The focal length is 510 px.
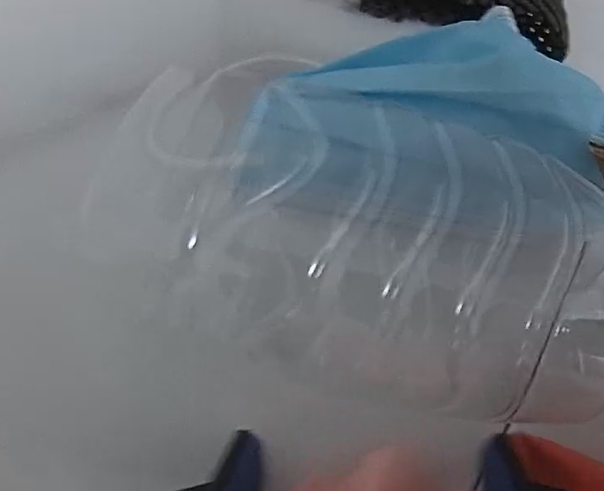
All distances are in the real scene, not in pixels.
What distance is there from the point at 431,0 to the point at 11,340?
0.211m

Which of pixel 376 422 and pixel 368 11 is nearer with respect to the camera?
pixel 376 422

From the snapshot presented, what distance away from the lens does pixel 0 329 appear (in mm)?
136

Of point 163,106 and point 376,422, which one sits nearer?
point 376,422

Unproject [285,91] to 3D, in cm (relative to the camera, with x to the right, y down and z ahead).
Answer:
(-0.6, -4.7, 15.1)

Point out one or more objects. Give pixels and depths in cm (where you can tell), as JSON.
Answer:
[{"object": "blue face mask", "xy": [444, 96], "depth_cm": 12.8}, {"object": "clear plastic cup", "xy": [419, 285]}]

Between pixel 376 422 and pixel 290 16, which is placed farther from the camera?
pixel 290 16

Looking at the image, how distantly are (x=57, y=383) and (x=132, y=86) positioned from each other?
0.119m

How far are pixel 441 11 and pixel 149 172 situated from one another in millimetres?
146

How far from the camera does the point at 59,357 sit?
0.435 ft

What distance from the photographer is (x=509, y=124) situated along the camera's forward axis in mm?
122

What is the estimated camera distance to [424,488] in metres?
0.113

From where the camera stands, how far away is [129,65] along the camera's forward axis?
199 millimetres

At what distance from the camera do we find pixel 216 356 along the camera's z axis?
13.5 centimetres

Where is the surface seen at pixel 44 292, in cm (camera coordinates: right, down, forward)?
(-8.1, 1.2, 14.3)

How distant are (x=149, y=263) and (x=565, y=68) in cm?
13.4

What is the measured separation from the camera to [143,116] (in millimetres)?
182

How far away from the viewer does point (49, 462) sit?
0.383ft
